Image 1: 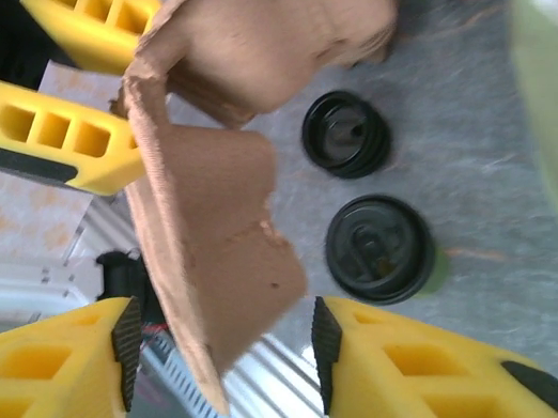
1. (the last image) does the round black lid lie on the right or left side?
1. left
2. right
2.
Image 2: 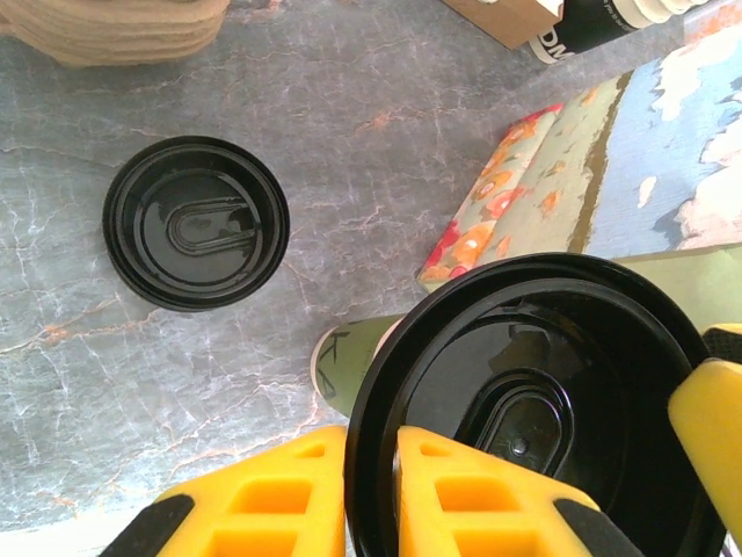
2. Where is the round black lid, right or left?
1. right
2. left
2.
